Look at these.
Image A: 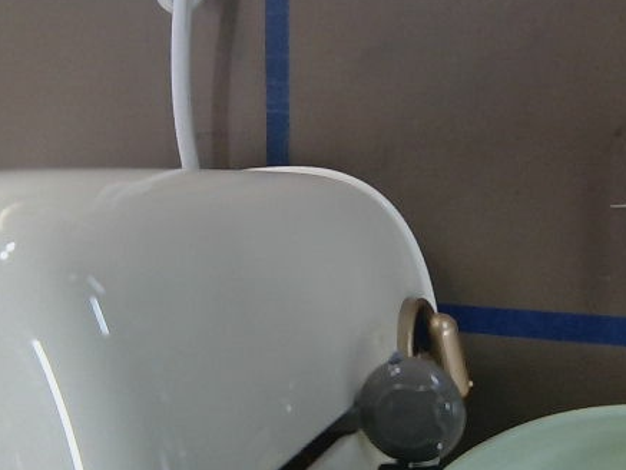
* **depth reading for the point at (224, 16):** 10.6 in
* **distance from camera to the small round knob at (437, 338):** 8.0 in
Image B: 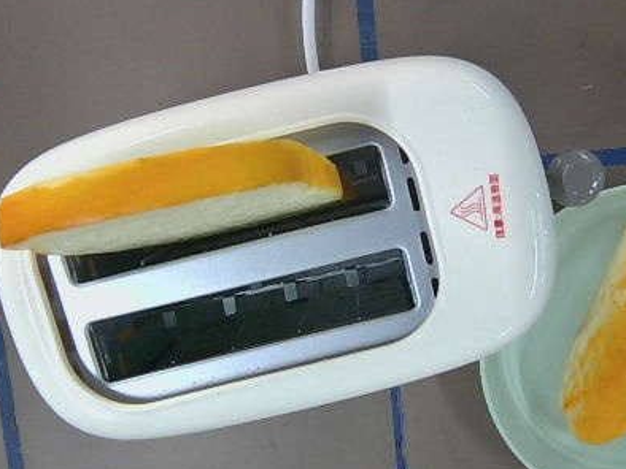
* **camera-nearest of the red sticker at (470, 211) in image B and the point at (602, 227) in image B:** the red sticker at (470, 211) in image B
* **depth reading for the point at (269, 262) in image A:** 5.7 in
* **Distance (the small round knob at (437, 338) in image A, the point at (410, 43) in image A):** 4.2 in
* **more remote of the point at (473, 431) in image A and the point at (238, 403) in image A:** the point at (473, 431) in image A
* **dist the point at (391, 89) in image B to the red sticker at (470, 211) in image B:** 2.2 in
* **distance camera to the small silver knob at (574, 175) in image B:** 11.8 in
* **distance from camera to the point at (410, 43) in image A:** 9.4 in
